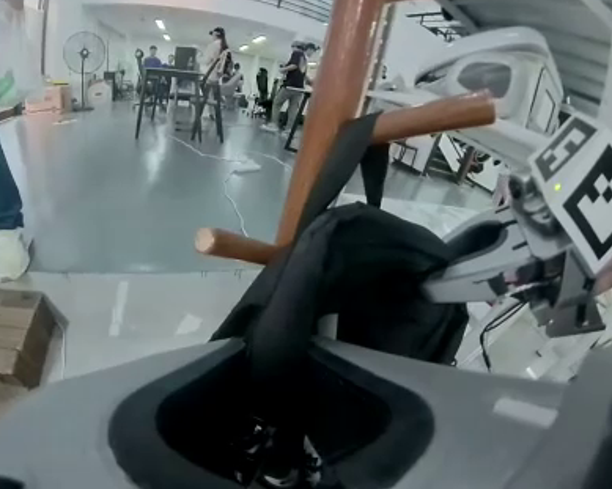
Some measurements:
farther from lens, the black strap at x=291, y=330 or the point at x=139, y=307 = point at x=139, y=307
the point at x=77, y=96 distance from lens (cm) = 258
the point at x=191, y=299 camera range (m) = 0.80
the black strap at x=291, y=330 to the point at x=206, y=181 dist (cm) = 160
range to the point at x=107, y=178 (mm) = 1186
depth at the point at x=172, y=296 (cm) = 77
